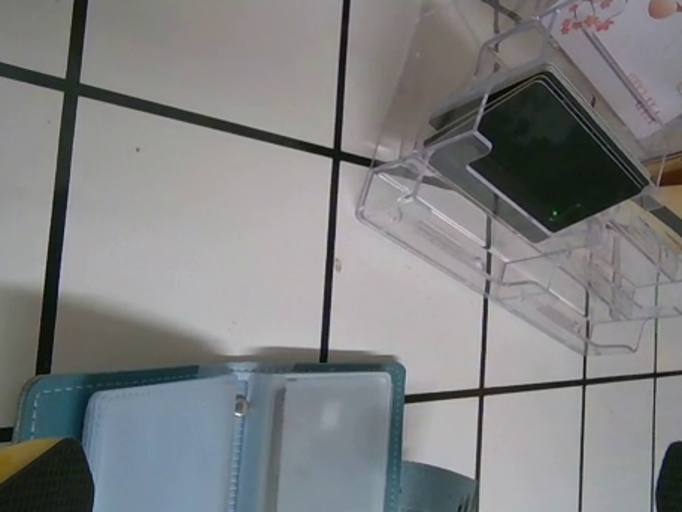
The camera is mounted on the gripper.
Give the depth of the spot at pixel column 584, row 220 relative to the camera.
1: 26.3 centimeters 2: 15.4 centimeters
1
The spot at pixel column 512, row 421 is it farther from camera than the spot at pixel column 120, row 202?
1: No 2: Yes
2
Depth estimate for the spot at pixel column 406, row 99, please.
1: 16.8 centimeters 2: 26.2 centimeters 3: 41.0 centimeters
2
